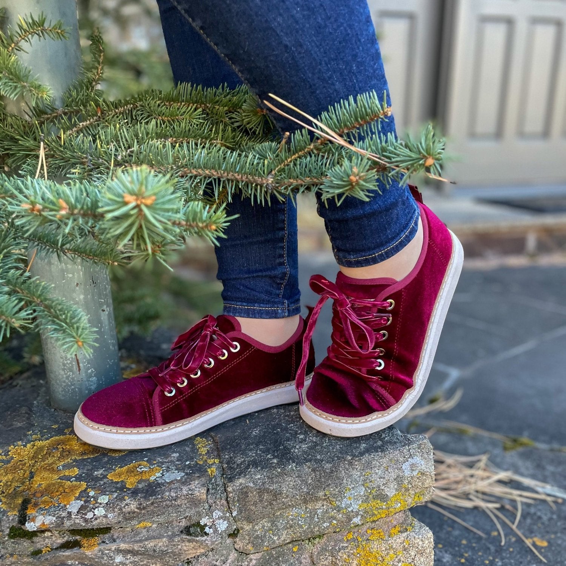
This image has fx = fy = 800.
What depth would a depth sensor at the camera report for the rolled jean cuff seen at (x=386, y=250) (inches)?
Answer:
31.2 inches
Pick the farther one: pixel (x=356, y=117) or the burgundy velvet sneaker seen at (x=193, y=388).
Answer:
the burgundy velvet sneaker seen at (x=193, y=388)
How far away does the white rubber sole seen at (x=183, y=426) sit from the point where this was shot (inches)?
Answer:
32.4 inches
